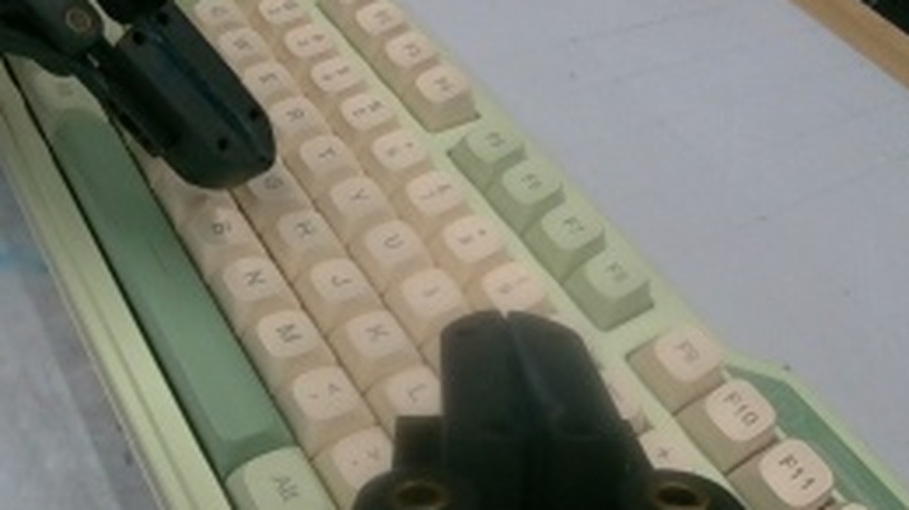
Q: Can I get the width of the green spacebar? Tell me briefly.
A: Just about 17 mm.
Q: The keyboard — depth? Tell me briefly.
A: 186 mm or so.
